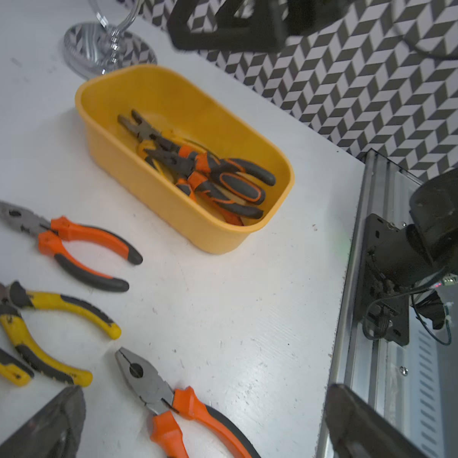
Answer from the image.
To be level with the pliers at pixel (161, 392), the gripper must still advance 69 mm.
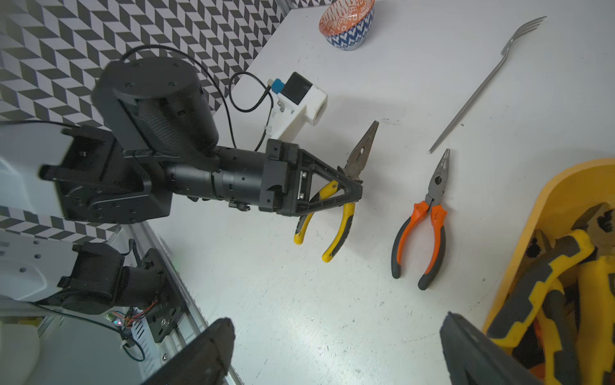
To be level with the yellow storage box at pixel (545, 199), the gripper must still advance 96 mm.
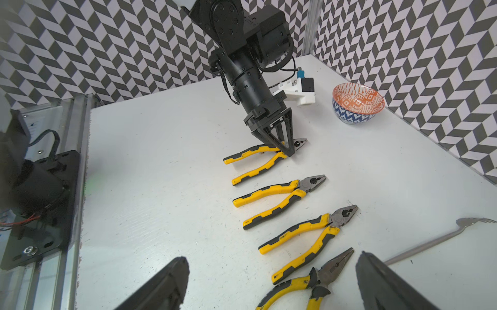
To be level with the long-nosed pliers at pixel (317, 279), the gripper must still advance 81 mm.
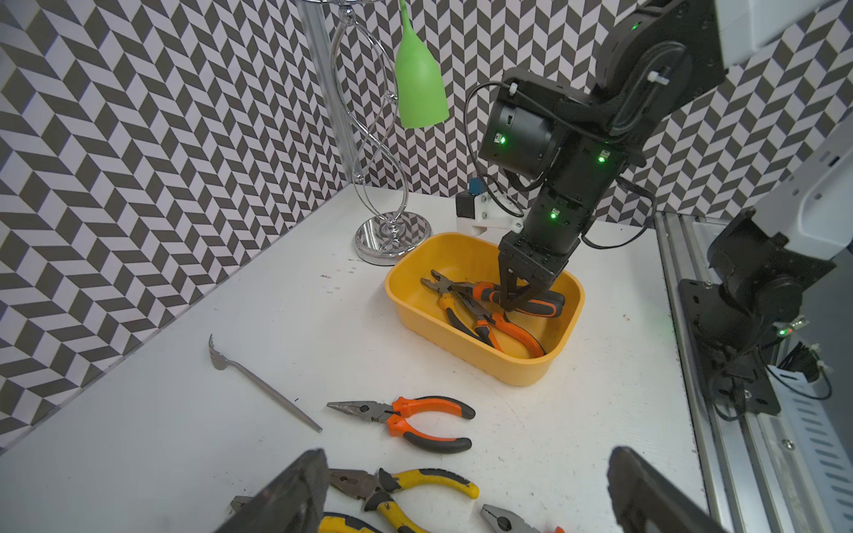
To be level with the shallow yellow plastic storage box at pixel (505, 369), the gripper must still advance 196 mm.
